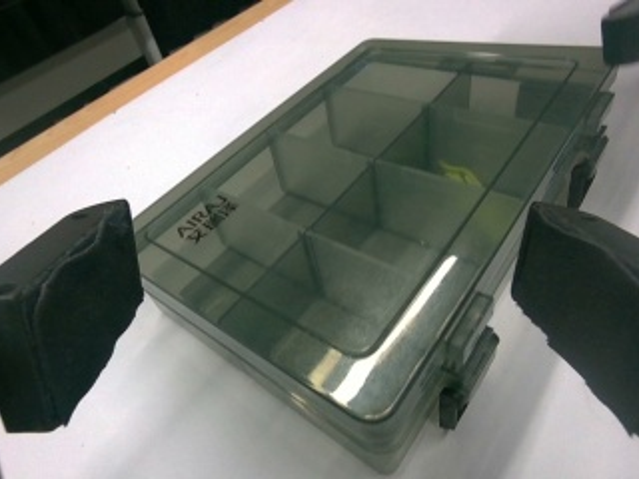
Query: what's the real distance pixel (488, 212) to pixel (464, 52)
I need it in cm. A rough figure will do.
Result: 13 cm
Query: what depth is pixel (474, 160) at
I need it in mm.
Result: 213 mm
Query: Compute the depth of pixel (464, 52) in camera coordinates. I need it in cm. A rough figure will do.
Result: 23 cm
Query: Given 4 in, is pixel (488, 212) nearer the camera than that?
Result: no
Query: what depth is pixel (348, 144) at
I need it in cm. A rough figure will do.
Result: 26 cm
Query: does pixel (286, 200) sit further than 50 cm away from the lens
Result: no
